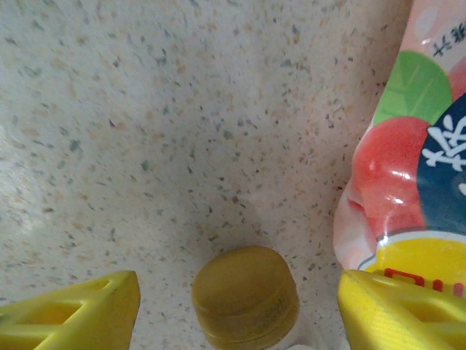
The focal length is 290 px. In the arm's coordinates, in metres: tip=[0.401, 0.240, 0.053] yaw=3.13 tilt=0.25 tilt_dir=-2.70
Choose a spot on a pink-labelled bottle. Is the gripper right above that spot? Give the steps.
Pink-labelled bottle: pixel (415, 146)
Where the gripper would land: (218, 225)
Error right in the picture ≈ 0.055 m
Error up in the picture ≈ 0.043 m
Picture right, in the arm's axes = (cos(yaw), sin(yaw)) = (cos(3.13), sin(3.13)) = (-1.000, 0.012)
Picture up, in the arm's axes = (-sin(yaw), cos(yaw)) = (-0.012, -1.000)
Move = error right × picture right + error up × picture up = 0.055 × (-1.000, 0.012) + 0.043 × (-0.012, -1.000) = (-0.056, -0.042) m
Target = tip + move = (0.401, 0.240) + (-0.056, -0.042) = (0.345, 0.198) m
Distance to move = √((-0.056)² + (-0.042)²) = 0.070 m
Lined up (within 0.02 m)? 0.070 ≥ 0.02, so no
